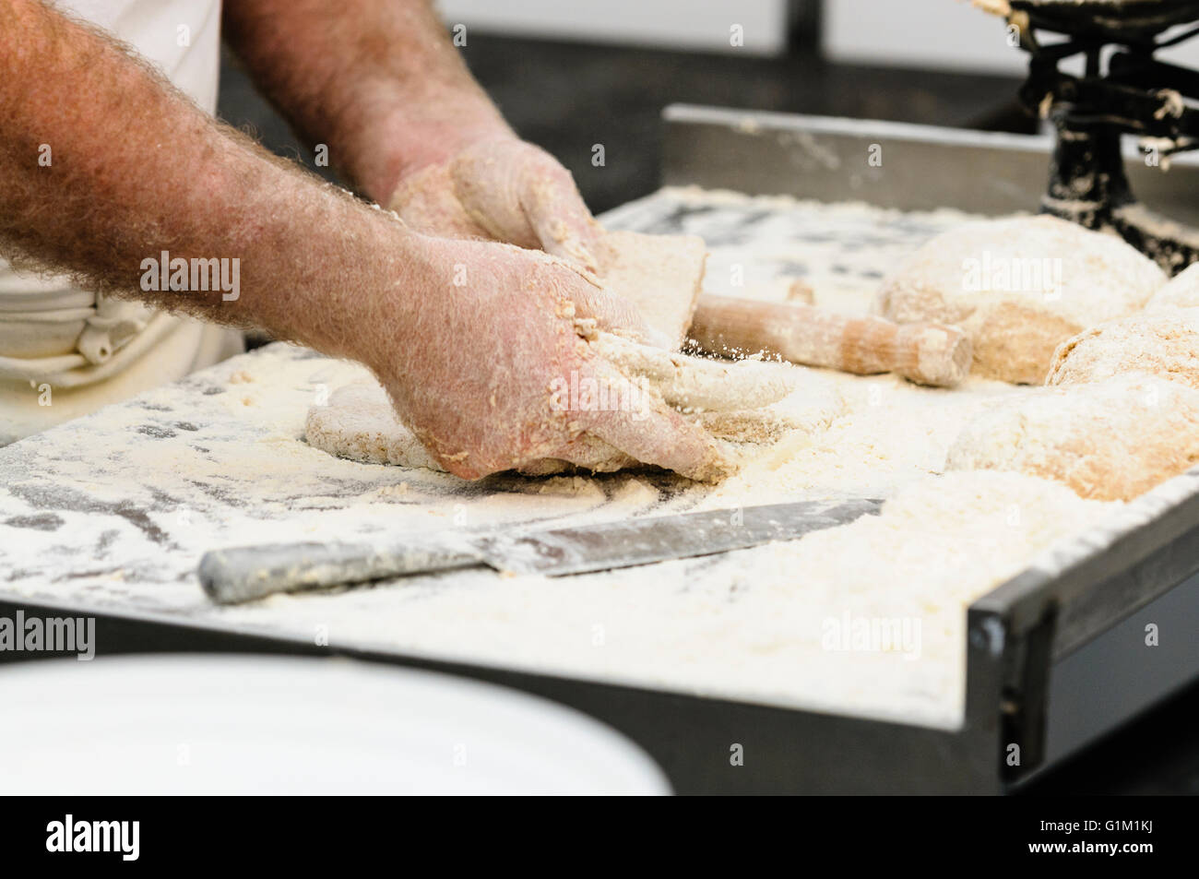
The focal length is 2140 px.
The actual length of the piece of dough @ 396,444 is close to 238 millimeters.
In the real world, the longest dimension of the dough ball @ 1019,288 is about 144 millimeters.
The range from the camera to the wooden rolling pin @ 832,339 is 1057 millimeters.
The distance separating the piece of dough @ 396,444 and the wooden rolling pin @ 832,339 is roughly 242 millimeters.
